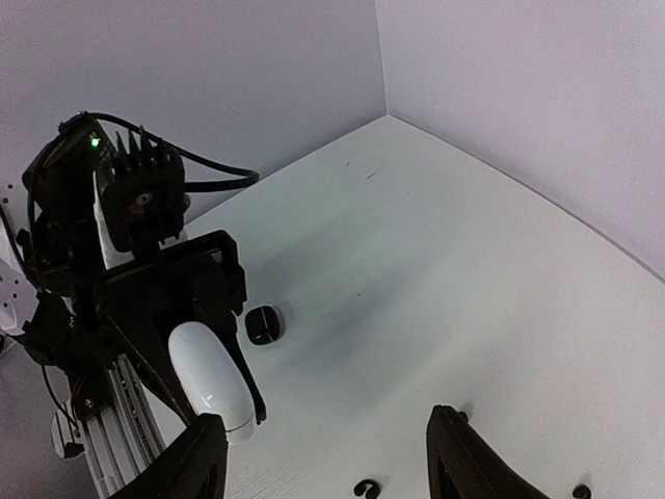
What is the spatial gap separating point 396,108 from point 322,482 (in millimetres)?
762

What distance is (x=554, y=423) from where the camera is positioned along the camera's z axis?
32.0 cm

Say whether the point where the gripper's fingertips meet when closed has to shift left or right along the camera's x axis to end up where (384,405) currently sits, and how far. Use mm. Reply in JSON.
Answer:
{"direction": "right", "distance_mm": 69}

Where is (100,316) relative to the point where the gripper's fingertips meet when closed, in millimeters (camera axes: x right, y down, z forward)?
(-111, -19, 58)

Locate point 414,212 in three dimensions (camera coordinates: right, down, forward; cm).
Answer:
(14.6, -6.2, 57.4)

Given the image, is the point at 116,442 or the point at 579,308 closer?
the point at 116,442

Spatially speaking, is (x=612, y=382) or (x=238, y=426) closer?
(x=238, y=426)

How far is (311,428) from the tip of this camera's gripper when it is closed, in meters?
0.32

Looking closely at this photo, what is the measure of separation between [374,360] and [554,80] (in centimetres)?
49.1

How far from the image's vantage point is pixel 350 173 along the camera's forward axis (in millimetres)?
668

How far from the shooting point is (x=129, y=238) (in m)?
0.14

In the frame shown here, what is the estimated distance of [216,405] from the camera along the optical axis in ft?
0.39

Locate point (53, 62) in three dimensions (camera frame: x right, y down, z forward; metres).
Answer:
(-0.395, -0.272, 0.365)

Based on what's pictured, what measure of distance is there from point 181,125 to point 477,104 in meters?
0.54

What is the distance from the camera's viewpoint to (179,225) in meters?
0.15

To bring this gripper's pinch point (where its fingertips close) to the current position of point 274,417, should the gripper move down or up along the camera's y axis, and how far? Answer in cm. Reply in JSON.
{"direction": "down", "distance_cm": 14.7}

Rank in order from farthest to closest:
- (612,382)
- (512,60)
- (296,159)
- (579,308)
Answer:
(296,159) > (512,60) > (579,308) > (612,382)

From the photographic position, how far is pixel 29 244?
21.6 centimetres

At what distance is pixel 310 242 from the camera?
56.5 cm

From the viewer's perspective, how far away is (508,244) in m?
0.50

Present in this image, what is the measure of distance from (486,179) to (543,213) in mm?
125

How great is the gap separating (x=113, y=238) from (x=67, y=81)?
460mm

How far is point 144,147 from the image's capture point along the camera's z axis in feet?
0.39

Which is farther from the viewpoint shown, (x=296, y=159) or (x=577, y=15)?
(x=296, y=159)

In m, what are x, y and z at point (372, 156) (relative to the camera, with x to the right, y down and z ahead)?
(0.095, -0.187, 0.695)

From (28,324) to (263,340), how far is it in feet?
1.04

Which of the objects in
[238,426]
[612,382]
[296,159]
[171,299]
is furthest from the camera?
[296,159]
